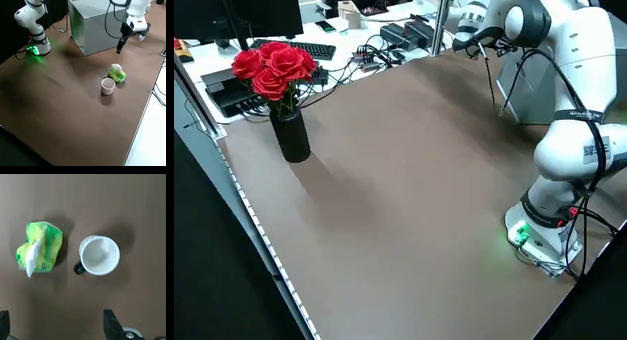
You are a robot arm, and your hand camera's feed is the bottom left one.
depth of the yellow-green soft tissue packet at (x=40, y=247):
38.2 cm.
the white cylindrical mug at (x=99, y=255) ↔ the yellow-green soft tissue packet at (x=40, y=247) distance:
18.2 cm.
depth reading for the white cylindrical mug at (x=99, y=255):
48.1 cm.
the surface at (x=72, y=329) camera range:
52.6 cm.
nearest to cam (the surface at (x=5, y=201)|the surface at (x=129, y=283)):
The surface at (x=5, y=201).
